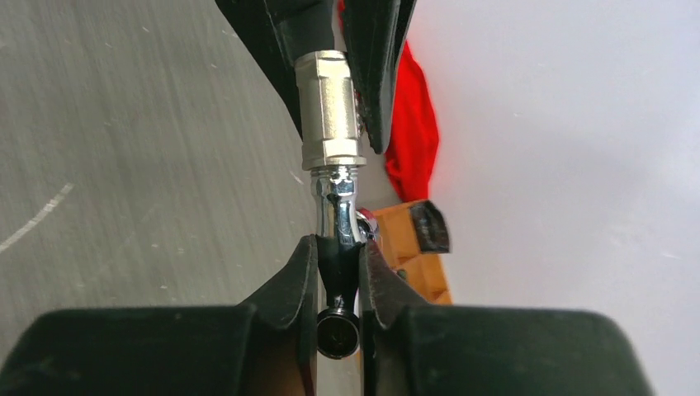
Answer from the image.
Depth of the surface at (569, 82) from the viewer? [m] Somewhere near 0.575 metres.
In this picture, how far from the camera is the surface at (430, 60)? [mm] 685 millimetres, roughly.
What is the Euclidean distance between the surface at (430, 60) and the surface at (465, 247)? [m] They're about 0.370 metres apart.
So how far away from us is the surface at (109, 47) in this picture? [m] The camera is 0.296 metres from the surface at (109, 47).
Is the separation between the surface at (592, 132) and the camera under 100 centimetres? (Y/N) Y
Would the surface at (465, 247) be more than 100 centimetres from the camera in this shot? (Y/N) N
